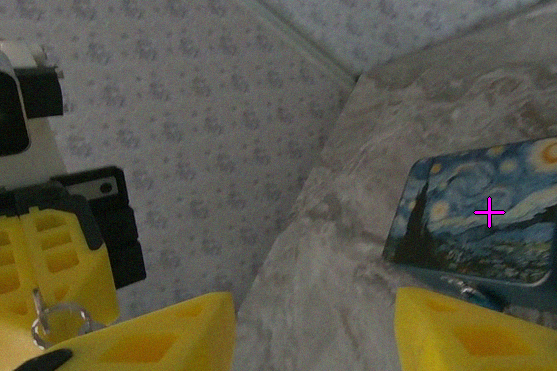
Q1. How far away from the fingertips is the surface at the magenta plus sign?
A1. That's about 27.4 cm.

